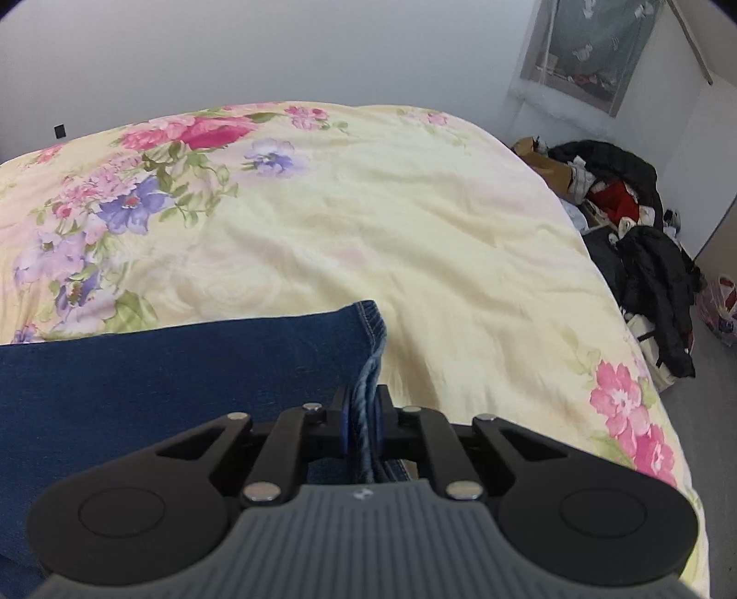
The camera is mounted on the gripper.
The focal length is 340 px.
(1) What's the z-distance of the bedspread at pixel [415, 230] from the camera in cm? Just the number.
Solution: 34.6
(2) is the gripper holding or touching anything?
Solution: it seems to have the edge of a dark blue piece of fabric between its fingers.
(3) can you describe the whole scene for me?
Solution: a bed covered in a cream sheet with pink and purple flowers fills most of the view, and a dark blue cloth is spread on it in front of a black two-fingered gripper. behind the bed is a plain pale wall, and on the right there's a messy pile of dark clothes and other stuff next to a grey floor.
(4) the depth at the surface at [508, 36] in cm? Just the number.
Solution: 119.6
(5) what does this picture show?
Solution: a black gripper is over a bed with a cream floral sheet, with some dark blue fabric lying on it.
(6) Report the depth value at the surface at [487, 426]. I need it in cm. Just the number.
Solution: 8.3
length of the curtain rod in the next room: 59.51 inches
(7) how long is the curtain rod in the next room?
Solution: 59.51 inches
